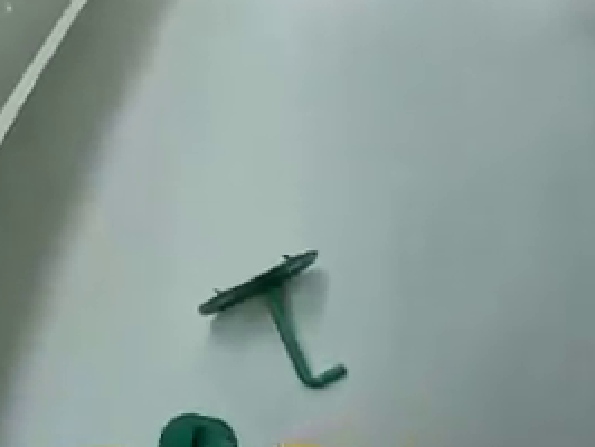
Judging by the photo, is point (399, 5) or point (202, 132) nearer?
point (202, 132)

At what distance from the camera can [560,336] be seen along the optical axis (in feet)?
0.495

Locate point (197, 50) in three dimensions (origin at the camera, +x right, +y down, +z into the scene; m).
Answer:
(-0.052, -0.096, 0.245)

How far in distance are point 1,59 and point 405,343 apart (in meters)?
0.251

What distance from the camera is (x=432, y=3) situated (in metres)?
0.253

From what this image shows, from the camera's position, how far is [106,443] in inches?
5.57

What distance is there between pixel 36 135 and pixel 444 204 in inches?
8.07

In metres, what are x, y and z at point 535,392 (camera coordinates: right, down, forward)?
(0.085, 0.056, 0.142)

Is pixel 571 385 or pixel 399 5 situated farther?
pixel 399 5

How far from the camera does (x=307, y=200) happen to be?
18.8 centimetres

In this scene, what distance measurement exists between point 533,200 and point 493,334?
6.1 cm

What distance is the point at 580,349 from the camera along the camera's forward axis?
0.147m

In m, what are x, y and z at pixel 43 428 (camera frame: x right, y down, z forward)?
(-0.090, 0.077, 0.144)

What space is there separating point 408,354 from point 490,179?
0.270ft

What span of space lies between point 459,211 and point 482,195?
0.013 m

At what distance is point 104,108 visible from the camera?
228mm

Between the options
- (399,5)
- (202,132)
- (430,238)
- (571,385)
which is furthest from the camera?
(399,5)

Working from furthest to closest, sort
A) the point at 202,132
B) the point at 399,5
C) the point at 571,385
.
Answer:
1. the point at 399,5
2. the point at 202,132
3. the point at 571,385

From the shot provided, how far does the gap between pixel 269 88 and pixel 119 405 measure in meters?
0.158

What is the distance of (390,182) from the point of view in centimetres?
18.9

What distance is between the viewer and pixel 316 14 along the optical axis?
0.253 m

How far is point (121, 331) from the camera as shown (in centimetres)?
16.4
